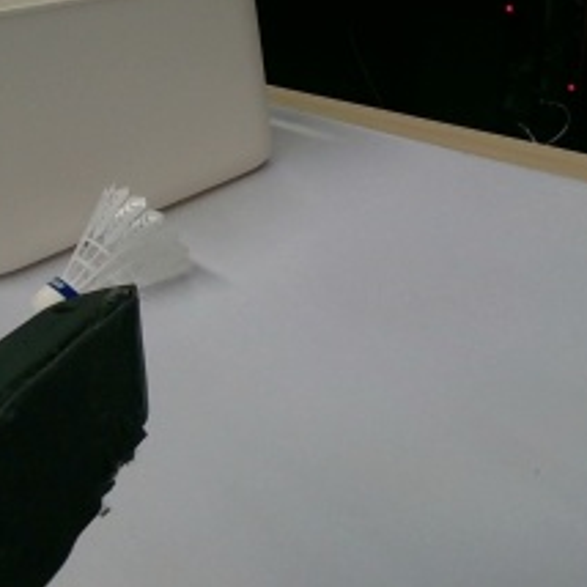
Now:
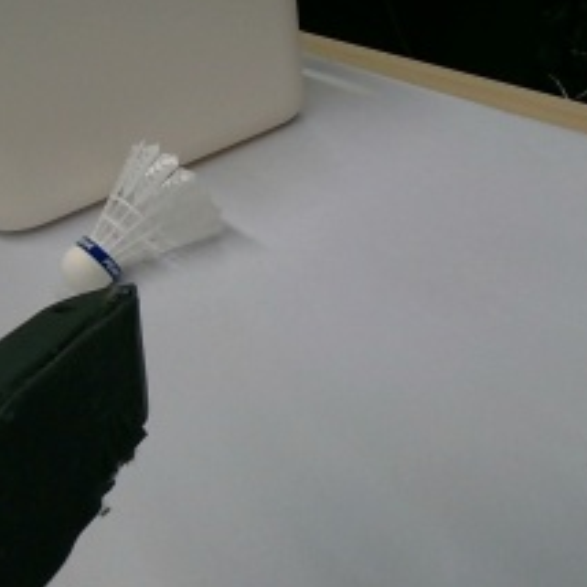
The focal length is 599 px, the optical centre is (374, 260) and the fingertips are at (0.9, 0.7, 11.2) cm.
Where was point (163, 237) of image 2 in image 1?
[132, 276]
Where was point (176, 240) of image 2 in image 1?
[146, 278]
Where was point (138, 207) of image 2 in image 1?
[108, 247]
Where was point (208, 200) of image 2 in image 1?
[176, 239]
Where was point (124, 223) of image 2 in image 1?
[94, 263]
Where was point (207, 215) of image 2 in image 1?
[175, 254]
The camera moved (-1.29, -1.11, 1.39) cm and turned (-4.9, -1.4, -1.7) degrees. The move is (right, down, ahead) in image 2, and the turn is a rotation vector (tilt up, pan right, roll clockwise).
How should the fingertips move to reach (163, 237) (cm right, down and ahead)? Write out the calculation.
Match in image 1: (132, 276)
Lens distortion: small
With the camera's turn undone = (132, 276) rotated by (4.9, 1.4, 1.7) degrees = (149, 218)
Shift in y = 218 − 237 = -19 px
Pixels from centre = 218 − 260 = -42 px
Depth = (focal length × move down − pixels from centre × move ahead) / shift = (599 × (-1.11) − (-42) × 1.39) / (-19) = (-664.89 − (-58.38)) / (-19) = -606.51 / (-19) = 31.9 cm
Right of the camera = (x − centre x) × depth / focal length = (163 − 374) × 31.9 / 599 = -11.2 cm
Down from the camera = (y − centre y) × depth / focal length = (237 − 260) × 31.9 / 599 = -1.2 cm
From the fingertips = (right, down, depth) − fingertips = (-11.2, -1.2, 31.9) − (0.9, 0.7, 11.2) = (-12.1, -1.9, 20.7) cm
Between the fingers? no
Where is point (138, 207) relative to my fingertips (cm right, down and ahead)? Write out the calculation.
Match in image 1: (108, 247)
Lens distortion: small
With the camera's turn undone = (108, 247) rotated by (4.9, 1.4, 1.7) degrees = (125, 188)
Shift in y = 188 − 207 = -19 px
Pixels from centre = 188 − 260 = -72 px
Depth = (focal length × move down − pixels from centre × move ahead) / shift = (599 × (-1.11) − (-72) × 1.39) / (-19) = (-664.89 − (-100.08)) / (-19) = -564.81 / (-19) = 29.7 cm
Right of the camera = (x − centre x) × depth / focal length = (138 − 374) × 29.7 / 599 = -11.7 cm
Down from the camera = (y − centre y) × depth / focal length = (207 − 260) × 29.7 / 599 = -2.6 cm
From the fingertips = (right, down, depth) − fingertips = (-11.7, -2.6, 29.7) − (0.9, 0.7, 11.2) = (-12.6, -3.3, 18.5) cm
Between the fingers? no
